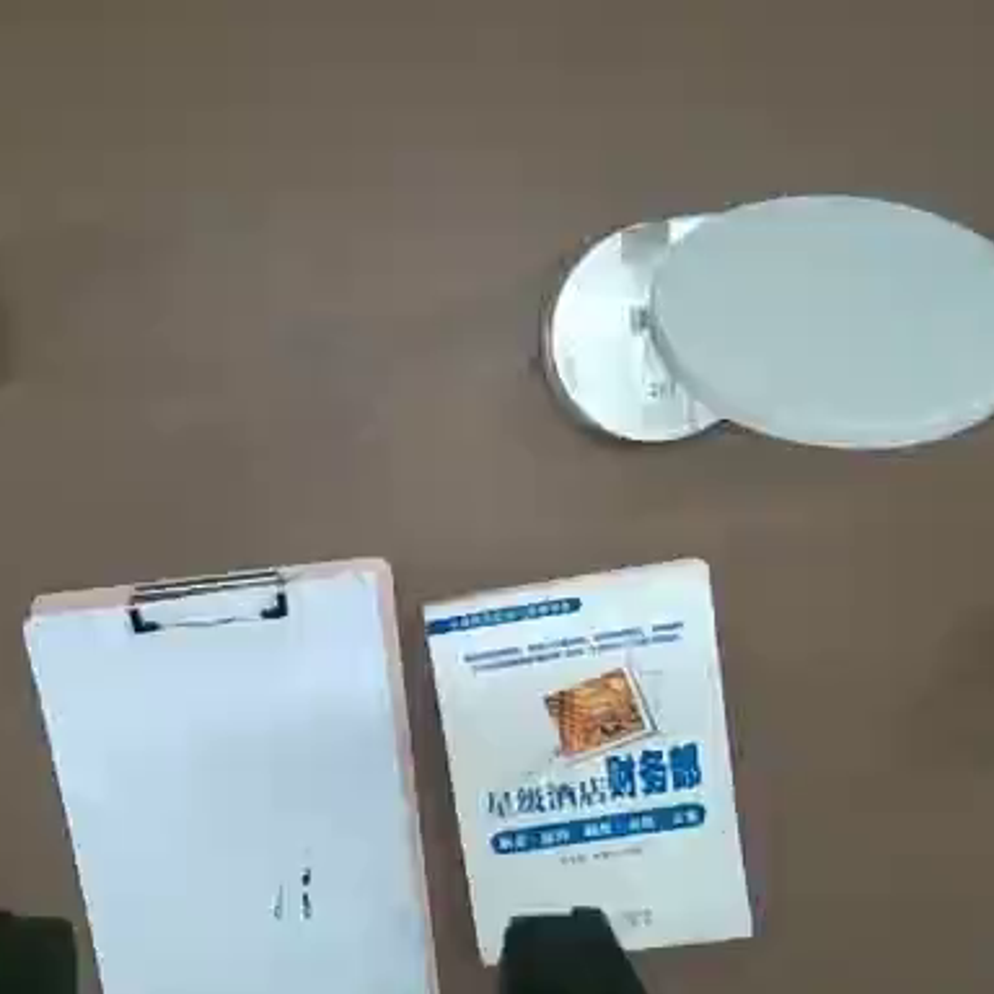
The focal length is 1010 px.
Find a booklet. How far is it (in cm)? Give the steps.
Pixel: (591, 759)
Edges: (452, 787), (729, 747)
Size in pixels = √((729 - 452)² + (787 - 747)²) = 280 px
Actual size ≈ 16.9 cm
Depth = focal length · actual size / size in pixels = 1010 · 16.9 / 280 = 61.0 cm
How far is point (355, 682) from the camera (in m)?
0.612
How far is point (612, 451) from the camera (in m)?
0.590
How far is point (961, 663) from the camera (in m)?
0.609
